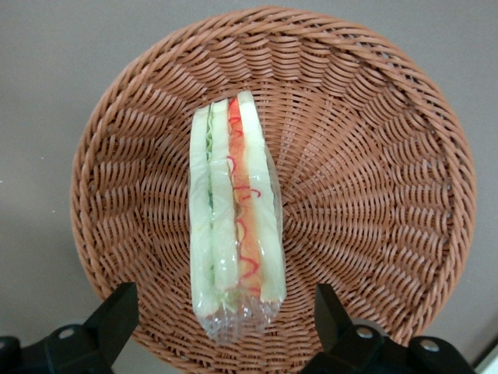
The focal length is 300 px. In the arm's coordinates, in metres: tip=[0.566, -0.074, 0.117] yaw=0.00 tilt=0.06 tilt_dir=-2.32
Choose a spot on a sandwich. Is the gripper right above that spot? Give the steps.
Sandwich: pixel (234, 206)
Where the gripper would land: (228, 287)
Error right in the picture ~ 0.002 m
Error up in the picture ~ 0.042 m
Picture right, in the arm's axes = (cos(yaw), sin(yaw)) = (cos(0.00), sin(0.00)) = (1.000, 0.000)
Picture up, in the arm's axes = (-sin(yaw), cos(yaw)) = (0.000, 1.000)
Move = error right * picture right + error up * picture up = 0.002 * (1.000, 0.000) + 0.042 * (0.000, 1.000) = (0.002, 0.042) m
Target = tip + move = (0.566, -0.074) + (0.002, 0.042) = (0.568, -0.032) m
Distance to move = sqrt(0.002**2 + 0.042**2) = 0.042 m
Lined up (within 0.02 m)? 0.042 >= 0.02, so no
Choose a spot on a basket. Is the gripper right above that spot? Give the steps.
Basket: pixel (373, 155)
Where the gripper would land: (228, 287)
Error right in the picture ~ 0.109 m
Error up in the picture ~ 0.061 m
Picture right, in the arm's axes = (cos(yaw), sin(yaw)) = (cos(0.00), sin(0.00)) = (1.000, 0.000)
Picture up, in the arm's axes = (-sin(yaw), cos(yaw)) = (0.000, 1.000)
Move = error right * picture right + error up * picture up = 0.109 * (1.000, 0.000) + 0.061 * (0.000, 1.000) = (0.109, 0.061) m
Target = tip + move = (0.566, -0.074) + (0.109, 0.061) = (0.675, -0.013) m
Distance to move = sqrt(0.109**2 + 0.061**2) = 0.125 m
Lined up (within 0.02 m)? 0.125 >= 0.02, so no
